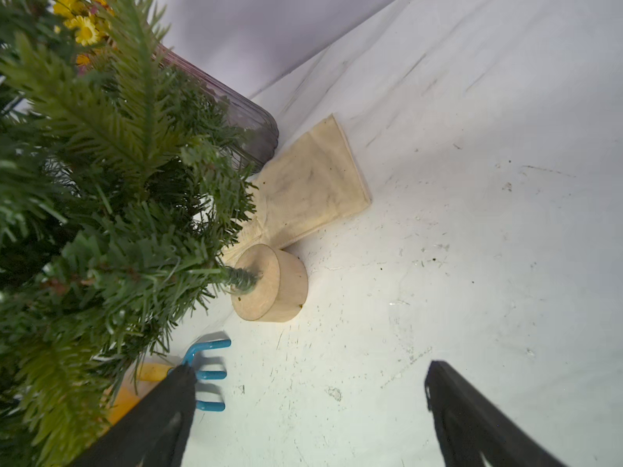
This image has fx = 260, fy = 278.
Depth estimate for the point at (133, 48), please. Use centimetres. 10.4 cm
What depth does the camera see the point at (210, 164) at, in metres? 0.108 m
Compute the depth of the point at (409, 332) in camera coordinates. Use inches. 9.0 in
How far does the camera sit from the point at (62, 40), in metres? 0.092 m
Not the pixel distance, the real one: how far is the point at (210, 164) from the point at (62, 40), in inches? 2.5 in
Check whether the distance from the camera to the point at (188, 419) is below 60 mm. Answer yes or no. no
